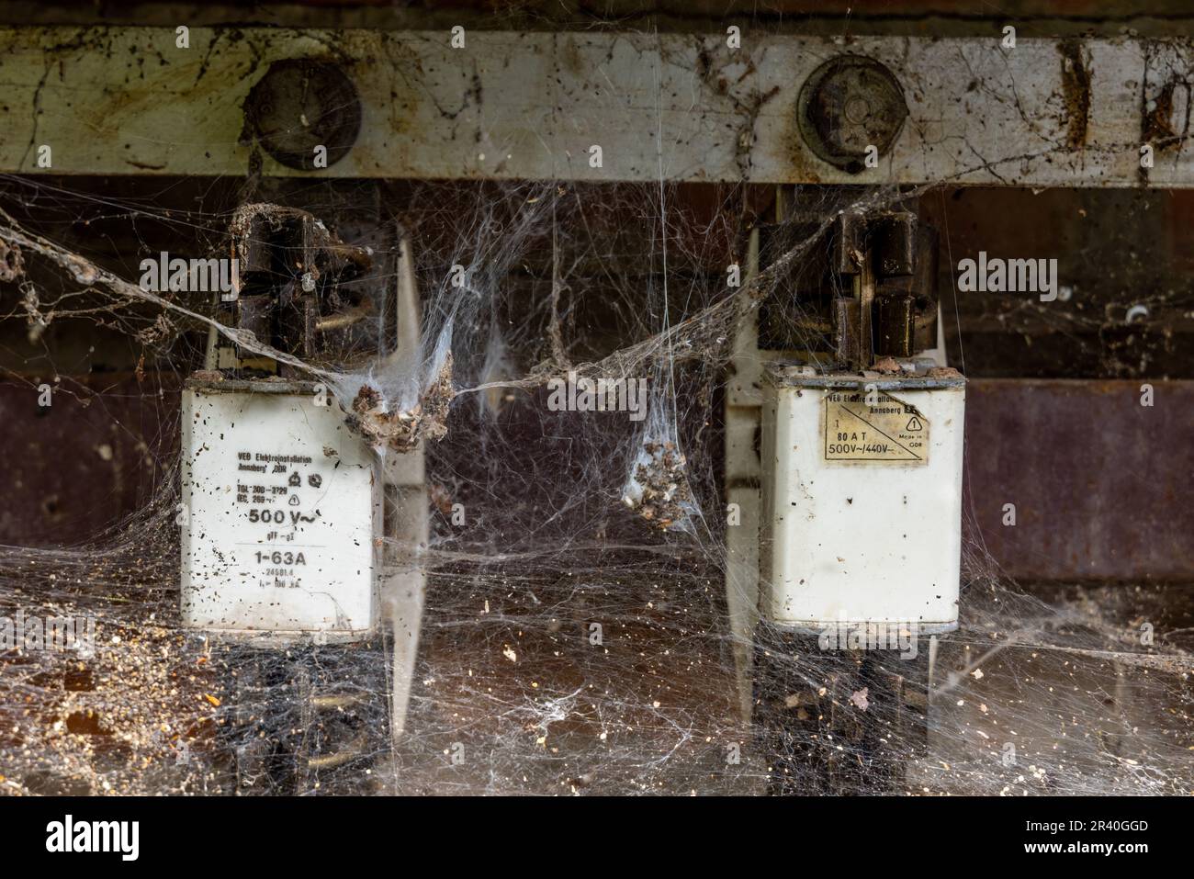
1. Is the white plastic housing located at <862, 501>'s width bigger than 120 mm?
No.
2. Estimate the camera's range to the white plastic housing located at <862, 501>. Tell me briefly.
The white plastic housing located at <862, 501> sits about 267 mm away.
